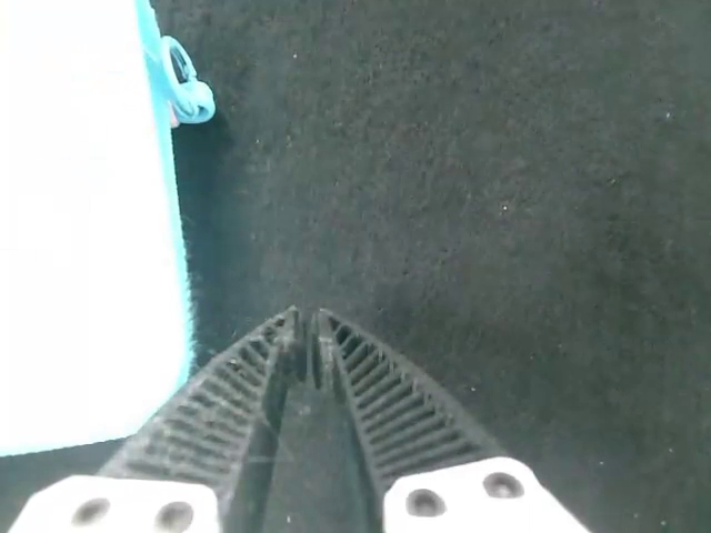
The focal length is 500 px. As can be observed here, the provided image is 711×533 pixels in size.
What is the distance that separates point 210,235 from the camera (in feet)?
0.583

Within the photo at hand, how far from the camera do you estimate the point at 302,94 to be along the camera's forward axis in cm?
18.7

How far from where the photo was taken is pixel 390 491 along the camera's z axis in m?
0.081

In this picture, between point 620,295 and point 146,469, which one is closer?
point 146,469

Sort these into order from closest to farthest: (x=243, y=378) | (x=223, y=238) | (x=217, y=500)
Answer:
(x=217, y=500), (x=243, y=378), (x=223, y=238)

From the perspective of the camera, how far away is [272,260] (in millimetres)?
178

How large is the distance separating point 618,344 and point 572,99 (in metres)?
0.093

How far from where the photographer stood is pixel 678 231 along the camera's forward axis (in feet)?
0.612

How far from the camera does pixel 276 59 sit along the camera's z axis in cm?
18.9

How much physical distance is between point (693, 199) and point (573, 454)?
10.4cm

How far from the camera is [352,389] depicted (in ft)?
0.353

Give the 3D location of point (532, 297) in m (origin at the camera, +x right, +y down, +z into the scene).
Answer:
(0.066, 0.013, 0.182)

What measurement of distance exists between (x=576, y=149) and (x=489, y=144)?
0.033m

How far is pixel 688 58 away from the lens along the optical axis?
0.196 m

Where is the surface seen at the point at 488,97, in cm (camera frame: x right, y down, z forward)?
(5.2, -6.1, 19.0)

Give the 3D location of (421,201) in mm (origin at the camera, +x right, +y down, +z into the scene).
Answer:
(26, -22, 184)

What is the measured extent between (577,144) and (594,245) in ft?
0.126

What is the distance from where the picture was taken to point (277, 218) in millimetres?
180

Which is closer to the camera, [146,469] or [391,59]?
[146,469]

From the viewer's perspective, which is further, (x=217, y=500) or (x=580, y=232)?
(x=580, y=232)

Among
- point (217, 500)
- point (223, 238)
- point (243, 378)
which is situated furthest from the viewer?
point (223, 238)

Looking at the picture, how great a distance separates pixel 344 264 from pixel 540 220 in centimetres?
7.4

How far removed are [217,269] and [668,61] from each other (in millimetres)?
189
